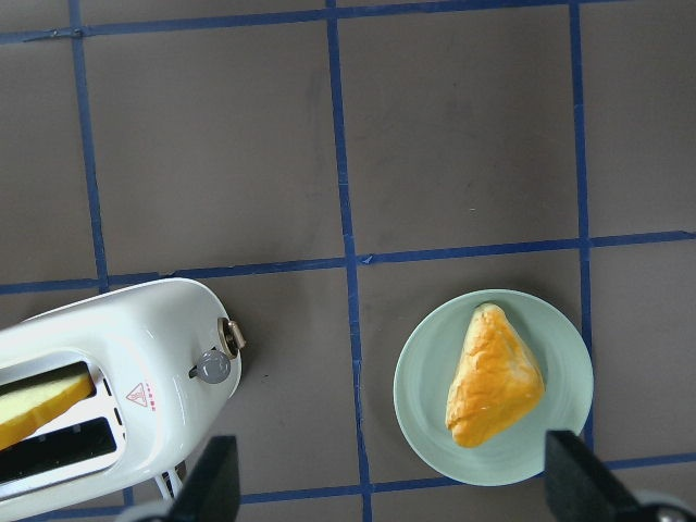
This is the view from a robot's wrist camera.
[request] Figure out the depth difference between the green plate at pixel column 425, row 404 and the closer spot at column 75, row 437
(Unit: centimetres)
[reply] It's 14.6 cm farther away.
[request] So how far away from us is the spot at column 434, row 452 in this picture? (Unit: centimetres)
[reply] The spot at column 434, row 452 sits about 51.5 cm away.
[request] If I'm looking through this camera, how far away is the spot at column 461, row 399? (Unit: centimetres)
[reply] It's 48.2 cm away.
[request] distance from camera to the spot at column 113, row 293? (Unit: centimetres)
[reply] It's 47.4 cm away.
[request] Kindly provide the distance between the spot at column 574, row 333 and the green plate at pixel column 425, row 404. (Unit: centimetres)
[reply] Around 16.6 cm, point to point.
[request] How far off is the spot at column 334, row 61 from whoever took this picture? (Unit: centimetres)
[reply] Around 48.7 cm.
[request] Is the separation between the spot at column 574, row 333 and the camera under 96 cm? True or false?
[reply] True
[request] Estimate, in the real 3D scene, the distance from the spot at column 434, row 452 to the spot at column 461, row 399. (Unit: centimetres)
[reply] My estimate is 7.5 cm.
